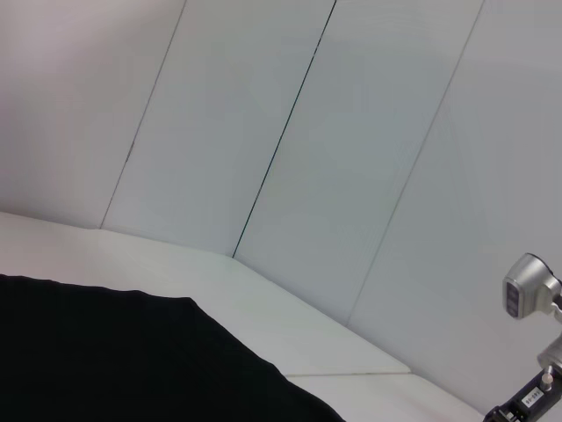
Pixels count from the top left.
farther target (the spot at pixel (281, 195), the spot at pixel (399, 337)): the spot at pixel (281, 195)
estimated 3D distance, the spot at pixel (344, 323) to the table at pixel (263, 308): 21.7 centimetres
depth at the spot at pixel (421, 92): 113.9 centimetres
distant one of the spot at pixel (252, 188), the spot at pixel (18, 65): the spot at pixel (252, 188)
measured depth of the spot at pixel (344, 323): 115.0 centimetres
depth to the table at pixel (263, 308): 102.8 centimetres
